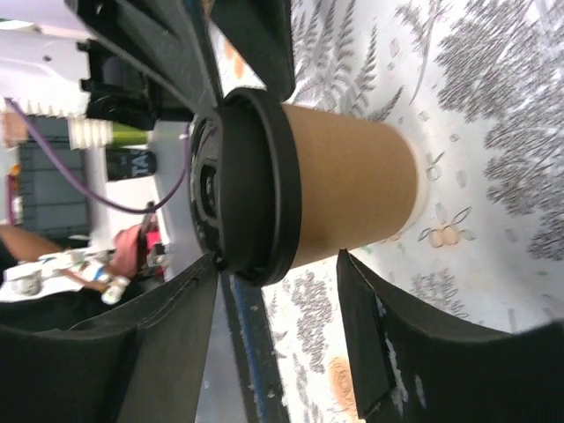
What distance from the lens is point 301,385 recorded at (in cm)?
30.7

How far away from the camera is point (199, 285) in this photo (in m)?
0.113

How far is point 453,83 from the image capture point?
0.159 meters

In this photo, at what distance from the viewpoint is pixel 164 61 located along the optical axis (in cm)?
16.2

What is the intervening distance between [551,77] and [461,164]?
46mm

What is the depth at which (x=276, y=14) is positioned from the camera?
18.6 cm

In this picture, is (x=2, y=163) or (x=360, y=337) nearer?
(x=360, y=337)

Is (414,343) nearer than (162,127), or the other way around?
(414,343)

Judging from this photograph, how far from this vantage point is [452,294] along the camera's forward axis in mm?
169

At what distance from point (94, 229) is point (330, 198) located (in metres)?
2.364

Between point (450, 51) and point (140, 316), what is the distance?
16.9 cm

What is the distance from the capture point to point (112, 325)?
72 millimetres

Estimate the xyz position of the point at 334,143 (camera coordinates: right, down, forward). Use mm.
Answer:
(21, -29, 138)

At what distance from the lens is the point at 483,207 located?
0.152m

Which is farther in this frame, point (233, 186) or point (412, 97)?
point (412, 97)

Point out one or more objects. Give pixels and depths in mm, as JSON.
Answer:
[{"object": "cup", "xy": [348, 194], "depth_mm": 140}]

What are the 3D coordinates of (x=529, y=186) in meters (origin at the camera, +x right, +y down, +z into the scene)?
(0.098, -0.011, 0.136)

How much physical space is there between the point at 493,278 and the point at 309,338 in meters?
0.172
